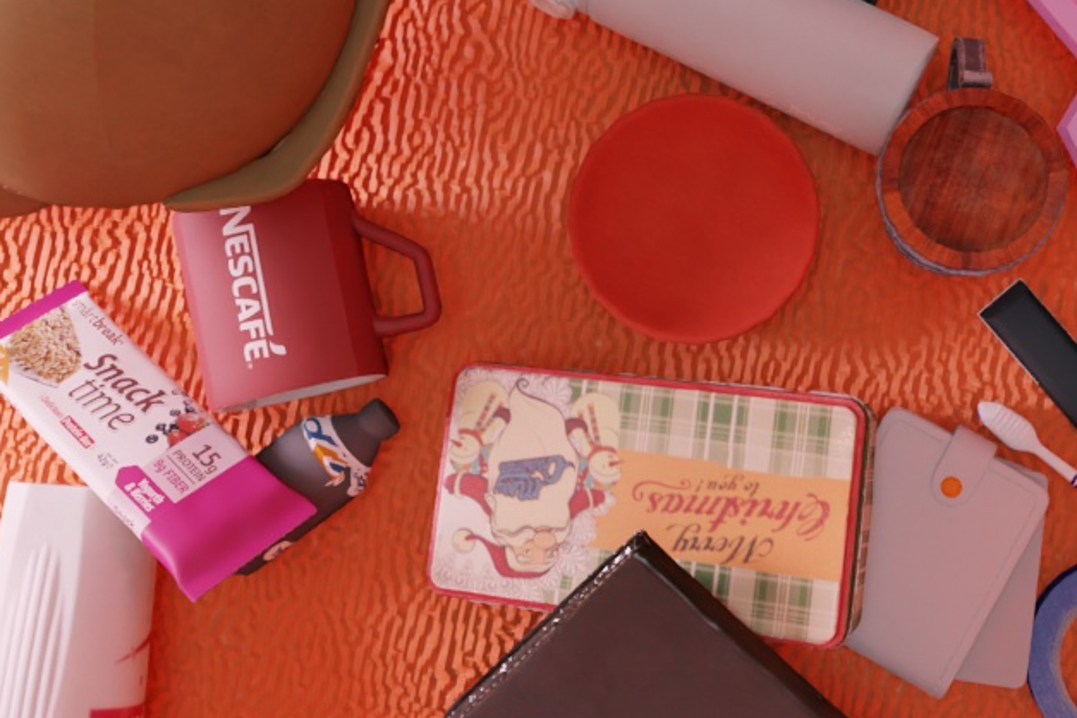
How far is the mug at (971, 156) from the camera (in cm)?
72.9
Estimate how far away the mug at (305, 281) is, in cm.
76.4
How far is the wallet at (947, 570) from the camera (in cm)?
74.6
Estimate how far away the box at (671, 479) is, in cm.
73.9
